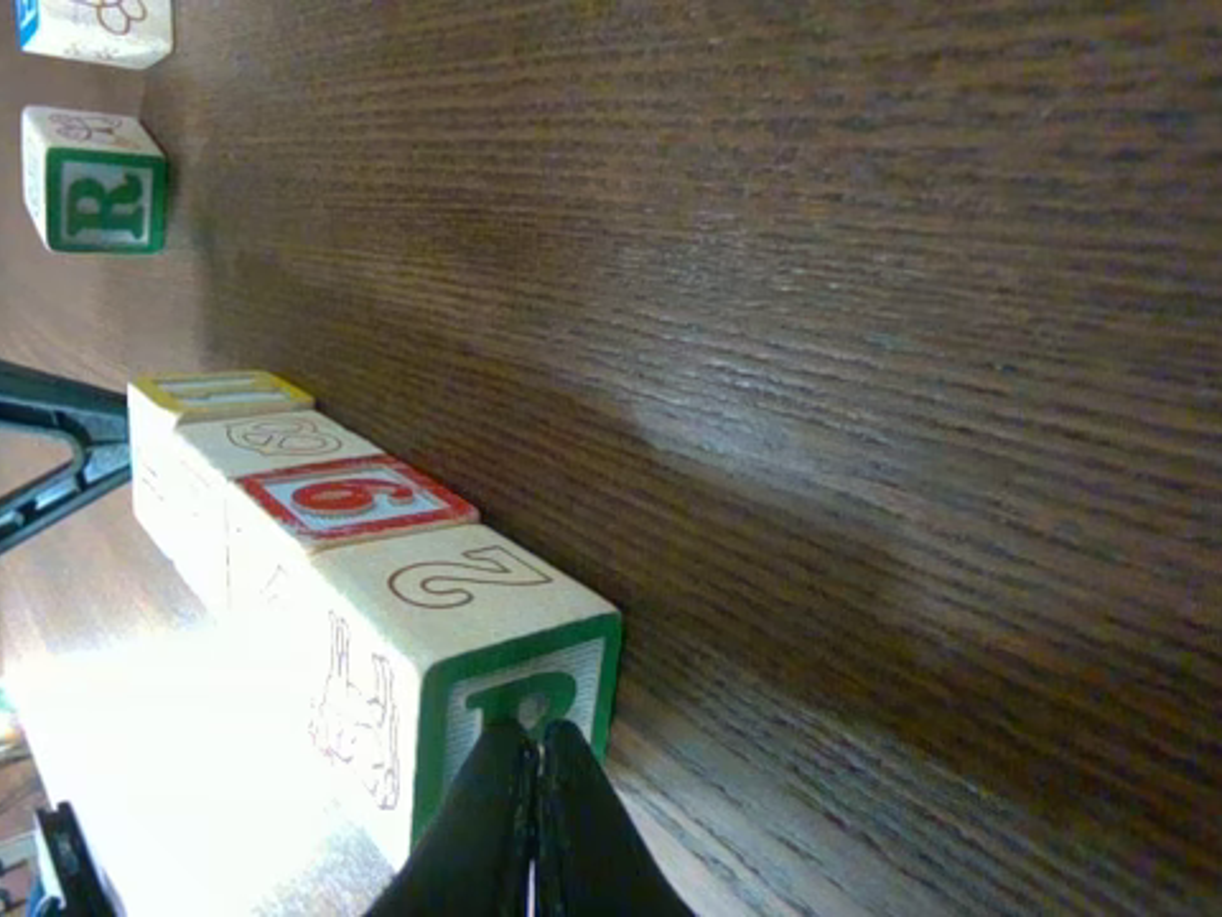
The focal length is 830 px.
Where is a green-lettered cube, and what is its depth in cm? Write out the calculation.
Pixel: (95, 164)
Endpoints: (95, 113), (95, 250)
Size in the image = 250 - 113 = 137 px
Real size: about 3.9 cm
Depth = focal length * real size / size in the image = 830 * 3.9 / 137 = 23.6 cm
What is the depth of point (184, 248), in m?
0.227
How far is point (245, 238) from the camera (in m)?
0.192
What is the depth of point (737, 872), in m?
0.097
